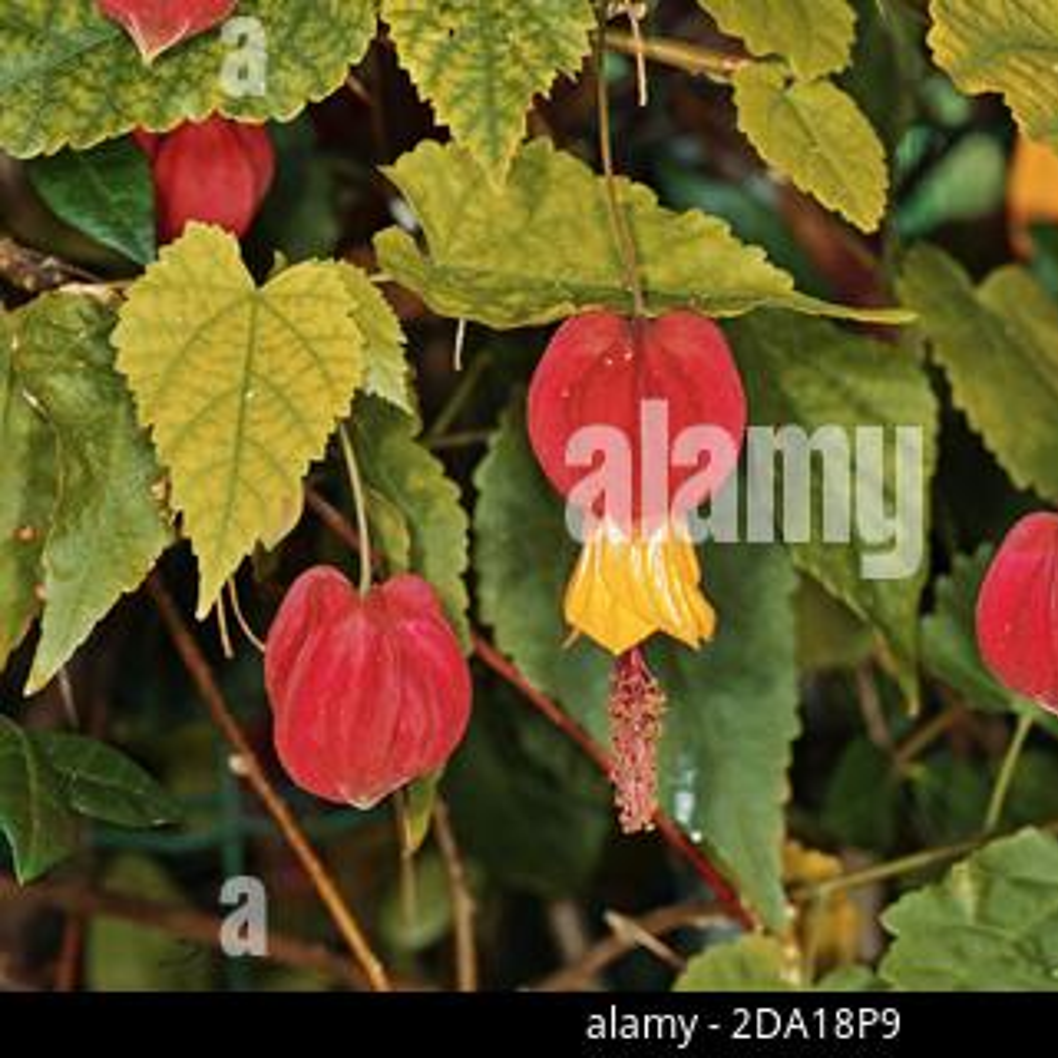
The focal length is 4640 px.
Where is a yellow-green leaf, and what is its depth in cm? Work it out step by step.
Location: (563, 243)
Edge pixels: (378, 236), (900, 315)
Span in pixels = √((900 − 378)² + (315 − 236)²) = 528 px
Real span ≈ 6.2 cm
Distance = focal length × real span ÷ span in pixels = 4640 × 6.2 ÷ 528 = 54.5 cm
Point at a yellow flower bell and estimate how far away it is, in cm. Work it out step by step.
Location: (639, 586)
Edge pixels: (570, 580), (709, 603)
Span in pixels = √((709 − 570)² + (603 − 580)²) = 141 px
Real span ≈ 1.6 cm
Distance = focal length × real span ÷ span in pixels = 4640 × 1.6 ÷ 141 = 52.7 cm
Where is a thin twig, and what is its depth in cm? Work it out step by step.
Location: (266, 785)
Edge pixels: (150, 576), (385, 990)
Span in pixels = √((385 − 150)² + (990 − 576)²) = 476 px
Real span ≈ 6.5 cm
Distance = focal length × real span ÷ span in pixels = 4640 × 6.5 ÷ 476 = 63.4 cm
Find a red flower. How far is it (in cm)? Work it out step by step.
Location: (365, 686)
Edge pixels: (338, 573), (371, 805)
Span in pixels = √((371 − 338)² + (805 − 573)²) = 234 px
Real span ≈ 2.7 cm
Distance = focal length × real span ÷ span in pixels = 4640 × 2.7 ÷ 234 = 53.5 cm
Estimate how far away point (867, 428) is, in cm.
60.3
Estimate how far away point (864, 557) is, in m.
0.599
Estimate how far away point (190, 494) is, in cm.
50.9
